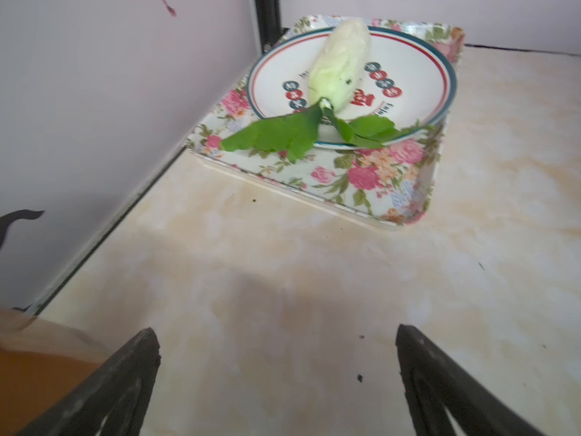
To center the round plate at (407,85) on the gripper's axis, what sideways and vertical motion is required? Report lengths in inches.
5.3 inches right; 3.0 inches up
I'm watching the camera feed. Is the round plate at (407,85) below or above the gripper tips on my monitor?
above
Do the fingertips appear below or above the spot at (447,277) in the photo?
below
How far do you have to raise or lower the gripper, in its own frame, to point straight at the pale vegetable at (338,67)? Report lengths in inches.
3.6 inches up
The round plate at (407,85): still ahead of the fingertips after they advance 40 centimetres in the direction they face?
no
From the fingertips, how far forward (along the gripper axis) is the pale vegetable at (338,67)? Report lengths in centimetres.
approx. 18.5 centimetres
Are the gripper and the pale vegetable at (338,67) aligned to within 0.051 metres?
no
